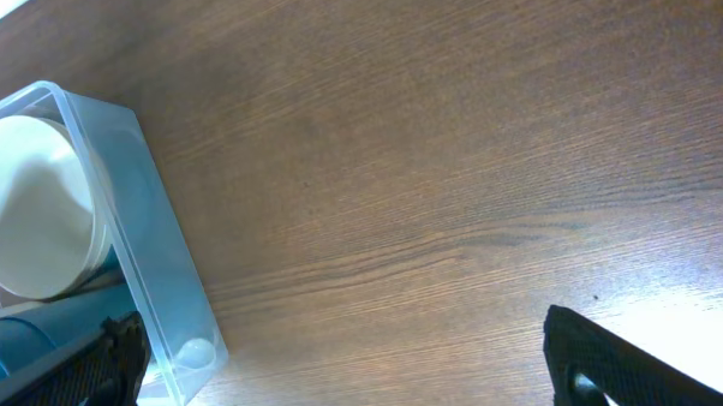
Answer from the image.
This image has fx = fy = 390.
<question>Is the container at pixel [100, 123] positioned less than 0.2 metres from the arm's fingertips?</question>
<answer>no</answer>
